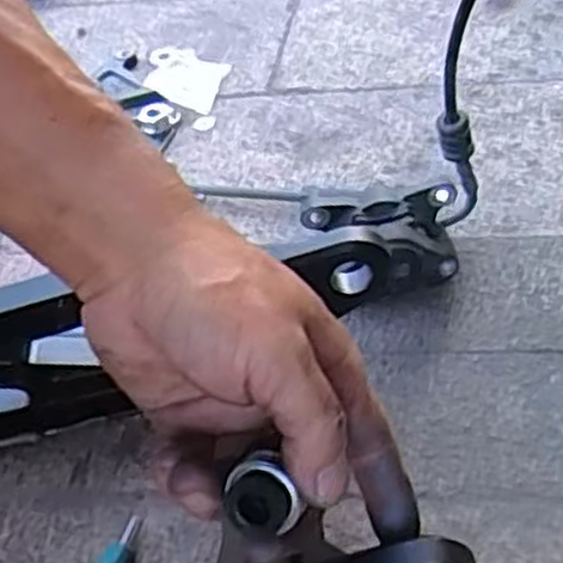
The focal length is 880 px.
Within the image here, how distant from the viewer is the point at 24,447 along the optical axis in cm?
53.5

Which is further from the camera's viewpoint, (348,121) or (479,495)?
(348,121)

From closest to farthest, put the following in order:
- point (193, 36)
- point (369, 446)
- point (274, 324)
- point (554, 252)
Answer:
point (274, 324), point (369, 446), point (554, 252), point (193, 36)

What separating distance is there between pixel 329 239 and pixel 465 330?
0.475 feet

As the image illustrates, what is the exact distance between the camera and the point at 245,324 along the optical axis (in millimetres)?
277

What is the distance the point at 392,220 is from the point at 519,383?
125mm

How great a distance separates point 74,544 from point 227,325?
261 millimetres

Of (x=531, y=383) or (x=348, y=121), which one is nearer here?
(x=531, y=383)

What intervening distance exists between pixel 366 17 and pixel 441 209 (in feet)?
1.119

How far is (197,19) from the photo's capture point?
2.907 ft

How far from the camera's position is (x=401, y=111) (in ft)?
2.340

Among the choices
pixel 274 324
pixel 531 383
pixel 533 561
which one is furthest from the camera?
pixel 531 383

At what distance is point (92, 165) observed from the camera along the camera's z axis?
0.298 metres

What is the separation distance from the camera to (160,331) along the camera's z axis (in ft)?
0.956

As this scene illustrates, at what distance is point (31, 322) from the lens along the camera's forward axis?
48.4 centimetres

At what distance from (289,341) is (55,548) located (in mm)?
269

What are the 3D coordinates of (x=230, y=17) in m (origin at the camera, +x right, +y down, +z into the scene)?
(-0.051, -0.266, 0.881)

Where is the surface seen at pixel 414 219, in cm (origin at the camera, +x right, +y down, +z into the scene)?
(8.3, -3.9, 54.4)

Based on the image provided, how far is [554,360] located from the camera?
509 mm

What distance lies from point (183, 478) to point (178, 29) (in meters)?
0.664

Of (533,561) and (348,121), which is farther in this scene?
(348,121)

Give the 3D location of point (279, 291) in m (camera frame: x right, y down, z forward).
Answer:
(0.000, 0.003, 0.295)

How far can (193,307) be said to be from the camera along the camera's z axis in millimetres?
283
